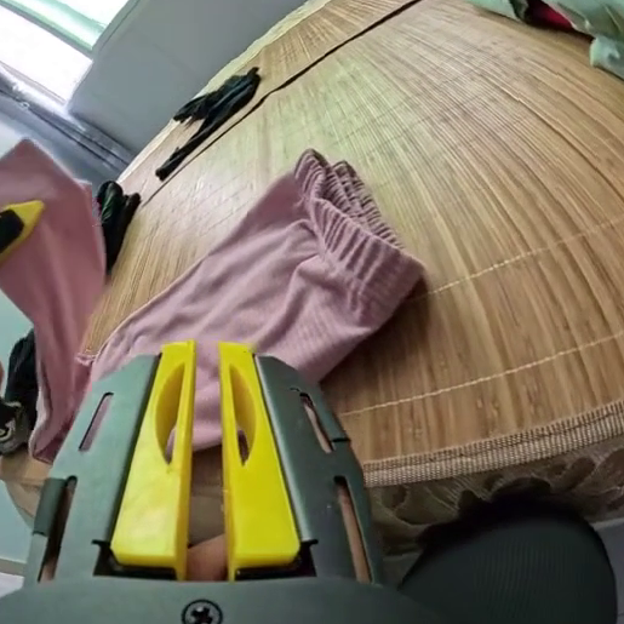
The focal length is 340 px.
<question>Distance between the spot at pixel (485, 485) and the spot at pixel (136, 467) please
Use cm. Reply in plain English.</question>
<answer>distance from the spot at pixel (485, 485) to the spot at pixel (136, 467) is roughly 17.3 cm</answer>
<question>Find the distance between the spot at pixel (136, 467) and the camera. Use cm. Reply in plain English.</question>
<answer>Seen from the camera, the spot at pixel (136, 467) lies at a depth of 6.3 cm.</answer>
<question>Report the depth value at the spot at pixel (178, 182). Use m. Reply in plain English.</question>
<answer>From the viewpoint of this photo, the spot at pixel (178, 182) is 0.728 m away.</answer>
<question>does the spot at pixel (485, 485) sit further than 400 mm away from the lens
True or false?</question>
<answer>false</answer>
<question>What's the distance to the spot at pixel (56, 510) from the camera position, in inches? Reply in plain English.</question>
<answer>The distance from the camera to the spot at pixel (56, 510) is 1.9 in.</answer>
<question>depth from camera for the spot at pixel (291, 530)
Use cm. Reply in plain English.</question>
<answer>The camera is separated from the spot at pixel (291, 530) by 6.0 cm.</answer>
